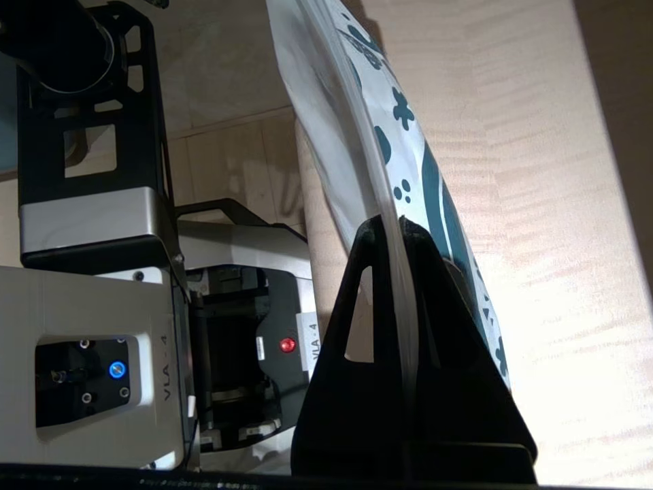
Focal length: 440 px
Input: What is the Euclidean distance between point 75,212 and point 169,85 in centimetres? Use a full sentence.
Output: A straight line from point 75,212 to point 169,85 would be 91.5 centimetres long.
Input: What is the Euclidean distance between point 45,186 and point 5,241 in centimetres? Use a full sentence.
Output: A straight line from point 45,186 to point 5,241 would be 91.7 centimetres long.
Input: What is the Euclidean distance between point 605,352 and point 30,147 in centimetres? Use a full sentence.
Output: A straight line from point 605,352 to point 30,147 would be 56.7 centimetres long.
